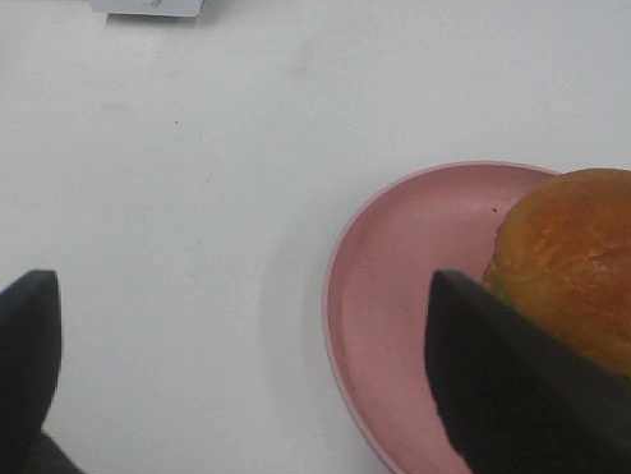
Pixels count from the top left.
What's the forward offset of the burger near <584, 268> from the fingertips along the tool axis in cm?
about 13.6 cm

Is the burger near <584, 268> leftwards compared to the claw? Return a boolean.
false

